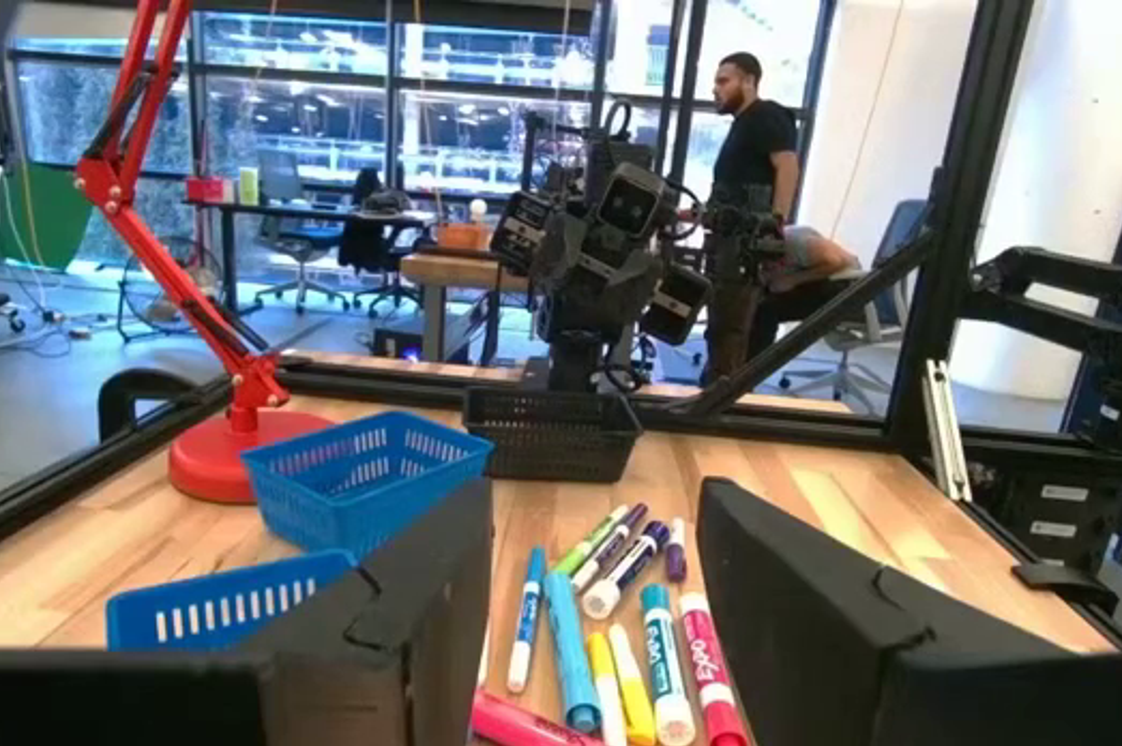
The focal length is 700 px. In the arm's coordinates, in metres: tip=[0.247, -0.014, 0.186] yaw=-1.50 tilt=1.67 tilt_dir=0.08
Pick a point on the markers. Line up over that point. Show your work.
Markers: at (621, 622)
Spot straight below the gripper: below the picture
Offset right in the picture: about 0.047 m
Offset up in the picture: about 0.271 m
Picture right, in the arm's axes = (cos(yaw), sin(yaw)) = (cos(-1.50), sin(-1.50)) = (0.071, -0.997)
Picture up, in the arm's axes = (-sin(yaw), cos(yaw)) = (0.997, 0.071)
Move = offset right * picture right + offset up * picture up = 0.047 * (0.071, -0.997) + 0.271 * (0.997, 0.071) = (0.274, -0.028) m
Target = tip + move = (0.247, -0.014) + (0.274, -0.028) = (0.521, -0.042) m
Length of the move = sqrt(0.274^2 + (-0.028)^2) = 0.275 m
Lined up before moving (within 0.02 m)? 0.275 >= 0.02, so no
